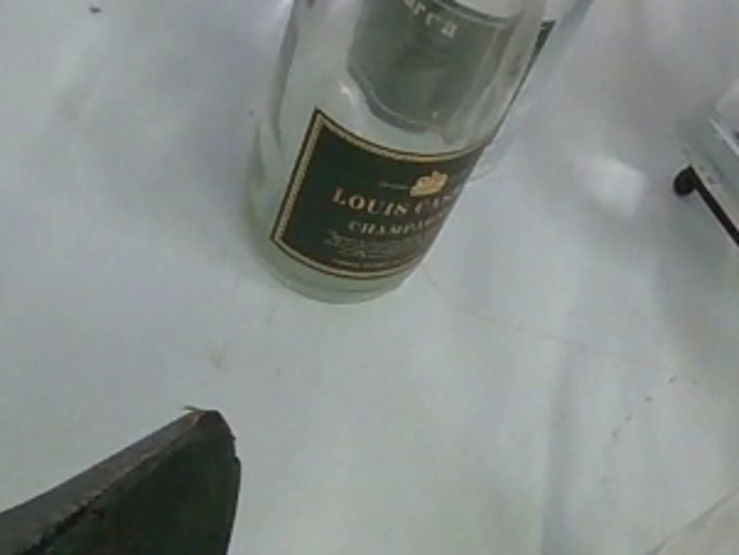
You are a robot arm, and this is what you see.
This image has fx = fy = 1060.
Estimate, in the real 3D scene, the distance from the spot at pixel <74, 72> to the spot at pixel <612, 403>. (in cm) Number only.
27.6

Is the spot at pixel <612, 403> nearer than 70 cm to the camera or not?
Yes

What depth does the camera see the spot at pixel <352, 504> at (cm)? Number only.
40.6

